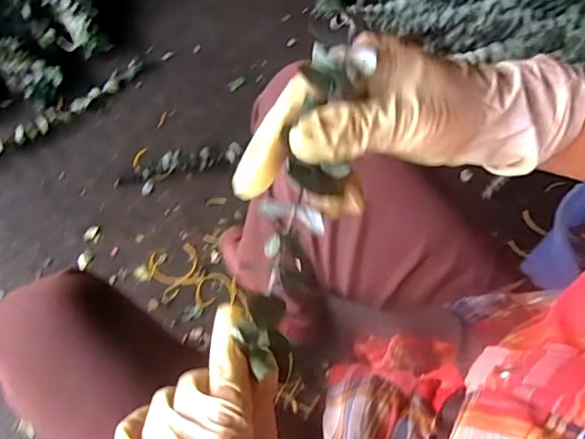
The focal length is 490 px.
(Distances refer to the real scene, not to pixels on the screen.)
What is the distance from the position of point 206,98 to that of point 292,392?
60.1 centimetres

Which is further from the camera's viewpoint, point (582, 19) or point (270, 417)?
point (582, 19)

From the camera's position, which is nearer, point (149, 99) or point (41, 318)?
point (41, 318)

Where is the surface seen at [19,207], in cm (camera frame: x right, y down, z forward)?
(-47.3, -2.1, 82.5)

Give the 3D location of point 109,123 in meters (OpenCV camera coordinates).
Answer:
(-0.343, -0.179, 0.906)

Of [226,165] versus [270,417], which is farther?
[226,165]

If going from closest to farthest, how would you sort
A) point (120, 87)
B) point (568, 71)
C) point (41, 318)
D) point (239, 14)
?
1. point (568, 71)
2. point (41, 318)
3. point (120, 87)
4. point (239, 14)

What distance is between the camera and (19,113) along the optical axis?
885 millimetres

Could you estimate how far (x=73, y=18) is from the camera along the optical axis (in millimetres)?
961

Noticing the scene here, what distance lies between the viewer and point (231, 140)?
0.921 metres

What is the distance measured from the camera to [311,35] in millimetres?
1063

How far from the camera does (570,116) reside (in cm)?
26.2

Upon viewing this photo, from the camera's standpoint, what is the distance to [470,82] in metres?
0.246

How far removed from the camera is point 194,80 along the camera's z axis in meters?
1.005

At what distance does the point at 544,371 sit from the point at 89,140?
861 millimetres

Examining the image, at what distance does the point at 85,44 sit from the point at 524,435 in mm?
1020

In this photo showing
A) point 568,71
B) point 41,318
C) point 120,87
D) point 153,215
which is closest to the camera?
point 568,71

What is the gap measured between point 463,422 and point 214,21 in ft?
3.295

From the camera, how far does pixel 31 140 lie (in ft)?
2.878

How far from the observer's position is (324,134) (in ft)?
0.720

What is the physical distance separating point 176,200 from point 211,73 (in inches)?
12.31

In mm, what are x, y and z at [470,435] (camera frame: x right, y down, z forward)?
(73, 89, 203)

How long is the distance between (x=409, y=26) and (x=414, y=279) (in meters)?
0.718
